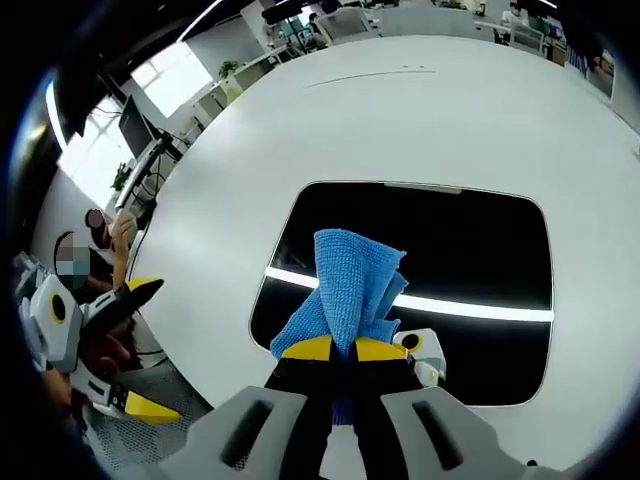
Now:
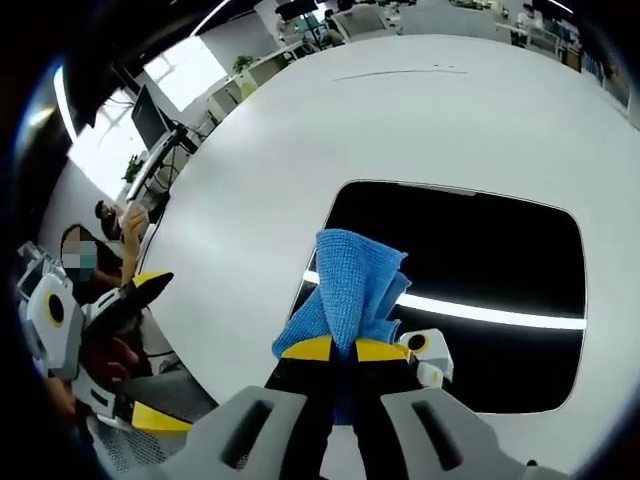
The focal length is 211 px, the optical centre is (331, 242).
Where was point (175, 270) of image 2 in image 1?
[164, 276]
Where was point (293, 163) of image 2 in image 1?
[272, 167]
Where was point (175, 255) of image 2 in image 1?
[163, 260]
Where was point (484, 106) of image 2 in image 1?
[460, 103]
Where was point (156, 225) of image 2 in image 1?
[144, 231]
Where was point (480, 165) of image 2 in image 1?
[451, 160]
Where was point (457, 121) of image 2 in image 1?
[431, 119]
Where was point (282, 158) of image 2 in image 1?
[262, 162]
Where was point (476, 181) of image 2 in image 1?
[447, 176]
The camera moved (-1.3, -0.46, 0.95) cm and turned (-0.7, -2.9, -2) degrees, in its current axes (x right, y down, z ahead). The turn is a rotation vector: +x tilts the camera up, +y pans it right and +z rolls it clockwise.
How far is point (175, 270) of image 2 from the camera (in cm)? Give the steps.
Same point in image 1: (164, 276)
Lens distortion: too large to triangulate
Estimated depth: about 26.4 cm
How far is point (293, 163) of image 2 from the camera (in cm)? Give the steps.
Same point in image 1: (272, 167)
Lens distortion: small
With the camera's turn undone = (272, 167) rotated by (0.7, 2.9, 2) degrees = (286, 163)
Parallax in x = 286 - 293 = -7 px, too small to triangulate
Estimated depth: about 25.5 cm
